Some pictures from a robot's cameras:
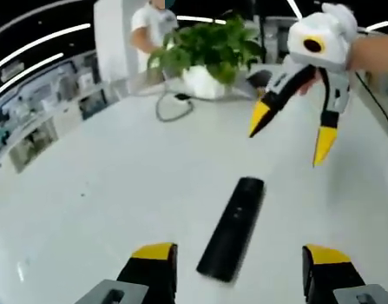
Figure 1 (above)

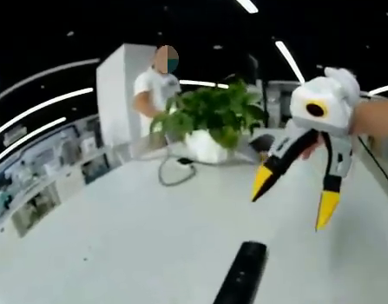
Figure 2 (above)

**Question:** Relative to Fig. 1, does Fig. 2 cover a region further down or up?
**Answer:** Up.

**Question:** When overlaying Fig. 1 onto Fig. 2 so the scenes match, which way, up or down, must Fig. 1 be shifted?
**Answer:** Down.

